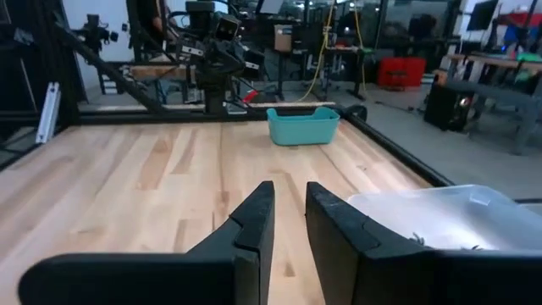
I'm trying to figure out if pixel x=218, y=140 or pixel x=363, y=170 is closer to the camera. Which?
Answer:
pixel x=363, y=170
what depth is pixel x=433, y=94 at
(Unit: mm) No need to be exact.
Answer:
3500
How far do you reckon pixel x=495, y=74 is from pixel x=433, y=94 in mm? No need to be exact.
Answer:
685
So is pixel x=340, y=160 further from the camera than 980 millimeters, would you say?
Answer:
no
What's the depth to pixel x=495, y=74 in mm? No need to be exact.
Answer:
3265
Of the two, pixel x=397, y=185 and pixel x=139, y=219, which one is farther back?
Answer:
pixel x=397, y=185
